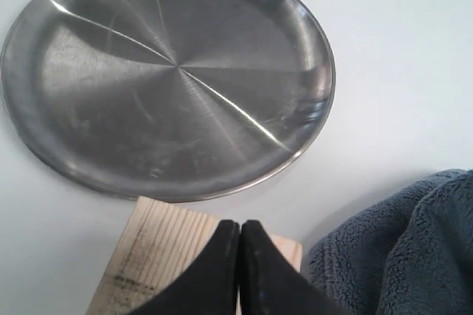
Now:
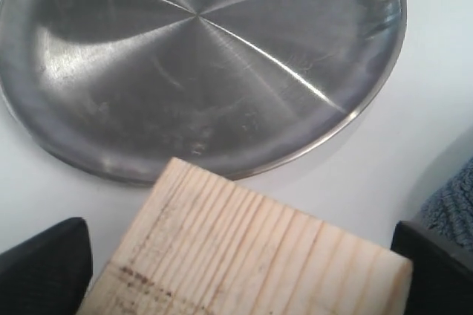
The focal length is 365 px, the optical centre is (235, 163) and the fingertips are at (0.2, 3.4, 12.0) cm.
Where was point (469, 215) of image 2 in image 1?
[335, 257]
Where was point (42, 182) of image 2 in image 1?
[23, 179]
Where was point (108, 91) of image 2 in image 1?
[91, 111]
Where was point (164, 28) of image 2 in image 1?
[148, 70]
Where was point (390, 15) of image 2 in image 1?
[321, 102]
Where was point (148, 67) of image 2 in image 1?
[128, 98]
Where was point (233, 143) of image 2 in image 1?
[184, 173]
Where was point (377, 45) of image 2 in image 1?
[307, 121]
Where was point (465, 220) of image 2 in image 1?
[332, 260]
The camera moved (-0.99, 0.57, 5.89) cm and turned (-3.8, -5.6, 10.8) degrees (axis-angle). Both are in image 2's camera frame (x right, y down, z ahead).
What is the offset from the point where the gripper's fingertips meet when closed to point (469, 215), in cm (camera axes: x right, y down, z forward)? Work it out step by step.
Match in image 1: (335, 257)
Lens distortion: small
With the camera's turn undone = (335, 257) rotated by (3.8, 5.6, -10.8) degrees = (387, 210)
Shift in x = 387 - 469 = -82 px
Pixels from centre = 387 - 235 = 152 px
Depth = (focal length × move right - pixels from centre × move ahead) / shift = (365 × (-0.99) - 152 × 5.89) / (-82) = (-361.35 - 895.28) / (-82) = -1256.63 / (-82) = 15.3 cm
Right of the camera = (x - centre x) × depth / focal length = (469 - 235) × 15.3 / 365 = 9.8 cm
Down from the camera = (y - centre y) × depth / focal length = (215 - 163) × 15.3 / 365 = 2.2 cm
From the fingertips = (right, down, depth) - fingertips = (9.8, 2.2, 15.3) - (0.2, 3.4, 12.0) = (9.6, -1.2, 3.3) cm
Between the fingers? no
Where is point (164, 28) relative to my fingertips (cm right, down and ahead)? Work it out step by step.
Match in image 1: (148, 70)
Lens distortion: small
With the camera's turn undone = (148, 70) rotated by (3.8, 5.6, -10.8) degrees = (166, 61)
Shift in y = 61 - 28 = 33 px
Pixels from centre = 61 - 163 = -102 px
Depth = (focal length × move down - pixels from centre × move ahead) / shift = (365 × 0.57 - (-102) × 5.89) / 33 = (208.05 - (-600.78)) / 33 = 808.83 / 33 = 24.5 cm
Right of the camera = (x - centre x) × depth / focal length = (164 - 235) × 24.5 / 365 = -4.8 cm
Down from the camera = (y - centre y) × depth / focal length = (28 - 163) × 24.5 / 365 = -9.1 cm
From the fingertips = (right, down, depth) - fingertips = (-4.8, -9.1, 24.5) - (0.2, 3.4, 12.0) = (-5.0, -12.5, 12.5) cm
Between the fingers? no
